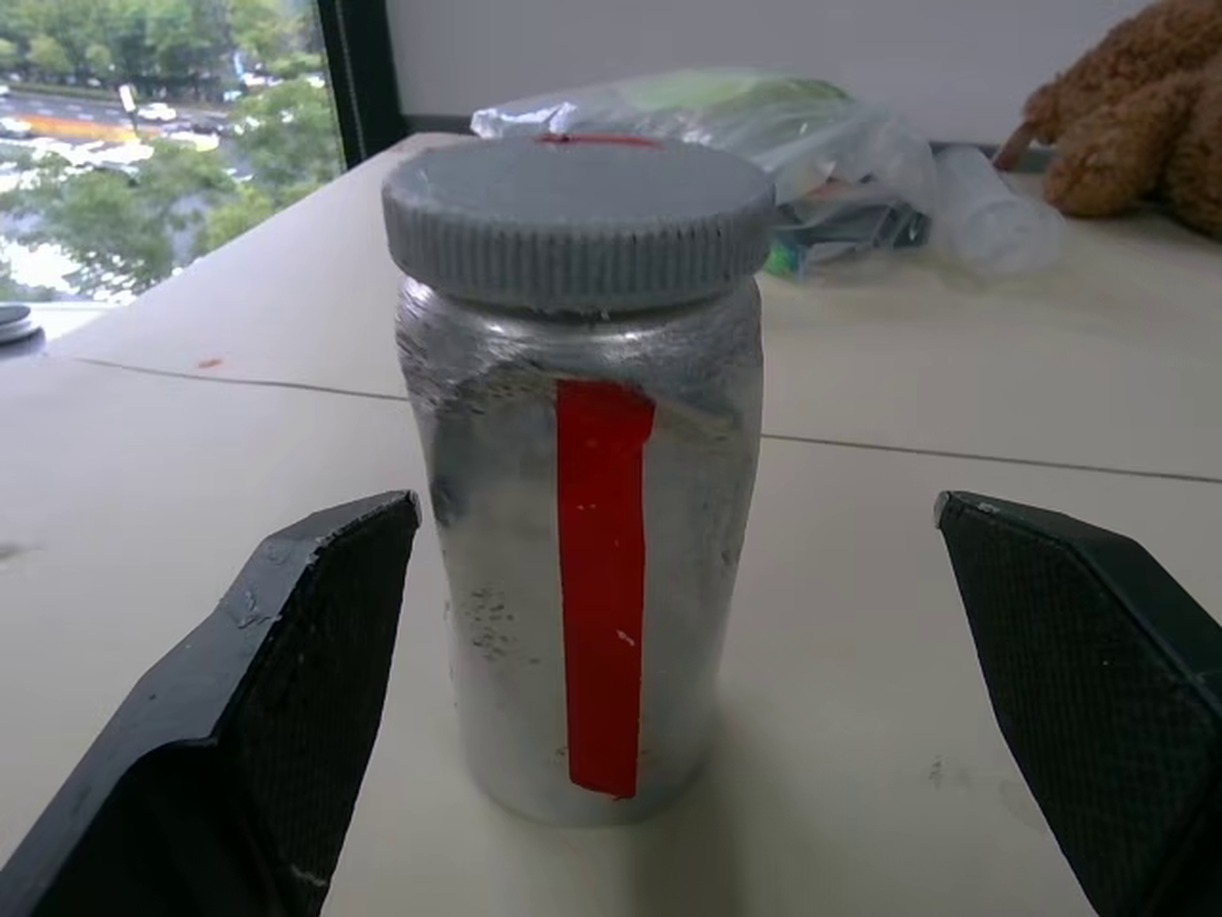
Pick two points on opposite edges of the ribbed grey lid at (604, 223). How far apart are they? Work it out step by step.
Actual size ~ 4.4 cm
Endpoints: (386, 223), (772, 223)
Size in pixels = 772 - 386 = 386 px
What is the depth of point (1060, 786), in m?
0.07
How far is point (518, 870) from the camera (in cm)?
13.0
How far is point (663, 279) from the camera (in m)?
0.08
